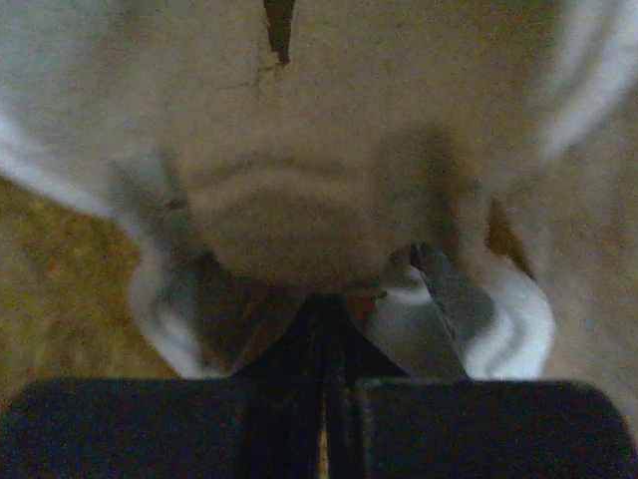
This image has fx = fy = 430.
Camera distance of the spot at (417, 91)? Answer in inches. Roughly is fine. The camera is 3 in from the spot at (417, 91).
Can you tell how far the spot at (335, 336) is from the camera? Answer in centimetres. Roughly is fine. The depth is 10 cm.
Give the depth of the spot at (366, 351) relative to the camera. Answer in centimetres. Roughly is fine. The spot at (366, 351) sits about 9 cm away.
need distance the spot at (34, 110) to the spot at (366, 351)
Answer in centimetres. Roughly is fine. Looks like 8 cm.
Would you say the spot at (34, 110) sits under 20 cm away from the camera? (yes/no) yes
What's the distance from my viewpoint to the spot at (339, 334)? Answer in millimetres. Its depth is about 101 mm.
